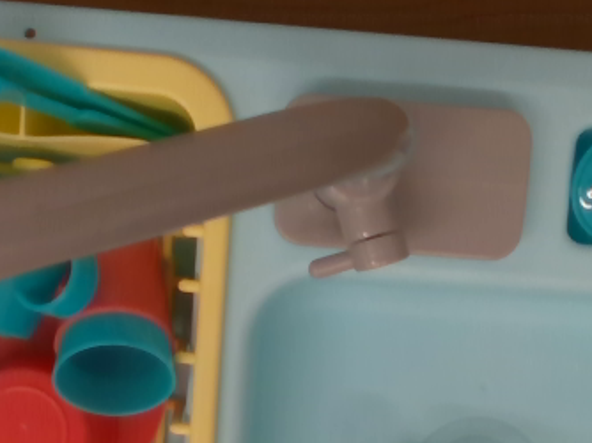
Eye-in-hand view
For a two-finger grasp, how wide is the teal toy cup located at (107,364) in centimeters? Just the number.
3.9
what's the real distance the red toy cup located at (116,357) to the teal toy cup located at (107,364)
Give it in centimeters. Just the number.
0.4
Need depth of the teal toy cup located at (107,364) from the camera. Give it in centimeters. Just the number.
38.8
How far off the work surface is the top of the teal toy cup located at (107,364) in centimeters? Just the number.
11.5
